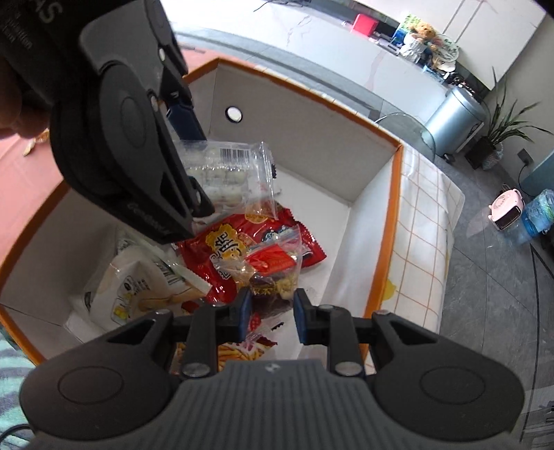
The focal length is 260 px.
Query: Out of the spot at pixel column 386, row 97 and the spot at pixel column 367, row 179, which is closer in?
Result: the spot at pixel column 367, row 179
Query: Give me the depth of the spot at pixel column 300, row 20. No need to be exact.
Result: 114cm
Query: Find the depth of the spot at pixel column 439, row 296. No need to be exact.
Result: 29cm
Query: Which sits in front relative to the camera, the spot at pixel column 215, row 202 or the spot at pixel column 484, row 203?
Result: the spot at pixel column 215, row 202
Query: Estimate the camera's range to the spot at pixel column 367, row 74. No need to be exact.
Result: 126cm
